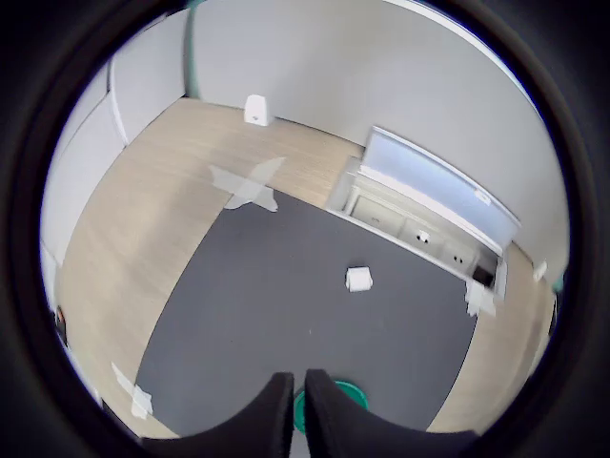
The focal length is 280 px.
(1) How far does the surface at x=414, y=371 lie from the point of view of this shot?
Solution: 0.259 meters.
(2) Say the depth of the surface at x=409, y=65.
Solution: 0.215 meters.
(3) Under 0.1 meters from the camera, the surface at x=268, y=335? True or false?
Solution: False.
(4) Camera-to-surface at x=331, y=249 range?
Solution: 0.323 meters.
(5) Could you estimate how far the surface at x=153, y=197 is from the camera?
Solution: 0.341 meters.
(6) Quick one: depth of the surface at x=324, y=227?
Solution: 0.336 meters.
(7) How far off is the surface at x=414, y=371 from the surface at x=153, y=197?
Solution: 0.437 meters.
(8) camera to the surface at x=428, y=296 distance pls
Solution: 0.305 meters.
